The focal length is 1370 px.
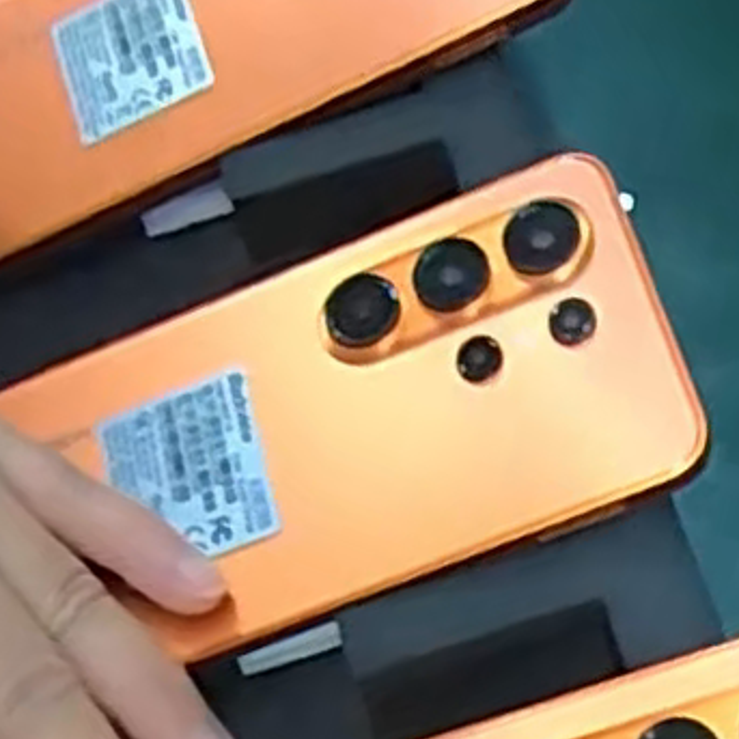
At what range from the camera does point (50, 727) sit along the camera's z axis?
25.1 centimetres

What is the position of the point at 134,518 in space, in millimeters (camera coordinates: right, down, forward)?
(-46, 29, 275)

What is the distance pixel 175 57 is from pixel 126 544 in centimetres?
12.6

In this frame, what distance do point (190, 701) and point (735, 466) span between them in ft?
0.55

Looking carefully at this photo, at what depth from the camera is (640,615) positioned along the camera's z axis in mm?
254

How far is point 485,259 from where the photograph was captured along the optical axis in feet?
0.93

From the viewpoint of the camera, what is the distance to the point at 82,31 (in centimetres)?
36.1

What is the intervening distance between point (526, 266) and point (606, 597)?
0.230 ft

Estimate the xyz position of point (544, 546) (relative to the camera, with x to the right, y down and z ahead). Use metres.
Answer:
(0.033, 0.034, 0.260)

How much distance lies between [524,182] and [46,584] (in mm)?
124

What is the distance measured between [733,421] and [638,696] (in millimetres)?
152

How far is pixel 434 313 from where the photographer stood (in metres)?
0.28

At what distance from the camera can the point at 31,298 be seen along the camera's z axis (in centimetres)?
34.1

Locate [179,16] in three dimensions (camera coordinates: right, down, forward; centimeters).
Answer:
(-4.4, -8.3, 34.9)

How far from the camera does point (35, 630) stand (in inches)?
10.18

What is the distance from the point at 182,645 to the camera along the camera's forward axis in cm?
27.2

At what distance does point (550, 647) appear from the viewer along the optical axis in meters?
0.26

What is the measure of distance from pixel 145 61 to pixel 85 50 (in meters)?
0.02
